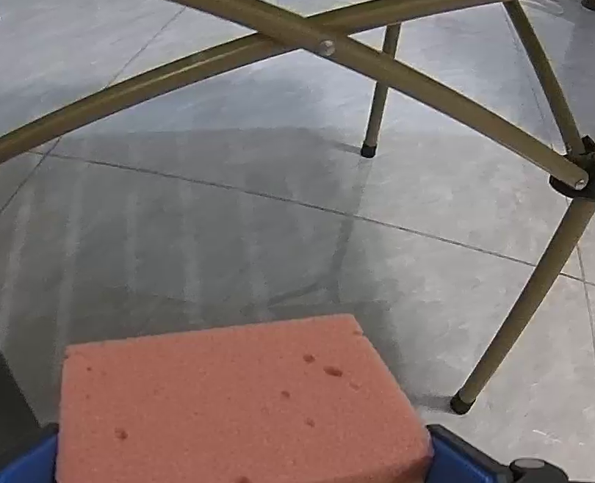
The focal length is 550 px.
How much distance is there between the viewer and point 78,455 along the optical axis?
0.107m

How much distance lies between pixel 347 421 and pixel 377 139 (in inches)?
29.82

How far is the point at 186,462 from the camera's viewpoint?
0.111 meters

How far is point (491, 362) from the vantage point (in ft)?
1.536

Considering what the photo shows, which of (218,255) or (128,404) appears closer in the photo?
(128,404)

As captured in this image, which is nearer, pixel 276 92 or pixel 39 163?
pixel 39 163

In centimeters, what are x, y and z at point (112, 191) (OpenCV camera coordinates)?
(-24.2, -6.9, 69.3)

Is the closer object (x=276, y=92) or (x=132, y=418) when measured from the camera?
(x=132, y=418)

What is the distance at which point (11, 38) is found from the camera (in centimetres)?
101.3

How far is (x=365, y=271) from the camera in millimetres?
650

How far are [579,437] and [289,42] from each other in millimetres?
529

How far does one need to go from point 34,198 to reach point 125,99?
500 mm

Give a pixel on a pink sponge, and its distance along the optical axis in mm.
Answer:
(236, 418), 125 mm

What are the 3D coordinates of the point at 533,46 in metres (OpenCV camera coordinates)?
(0.179, -0.150, 0.366)

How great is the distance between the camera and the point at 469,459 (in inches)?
4.12

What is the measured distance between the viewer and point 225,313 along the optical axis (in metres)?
0.580

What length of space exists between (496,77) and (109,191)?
839 millimetres

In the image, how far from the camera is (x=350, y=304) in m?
0.611
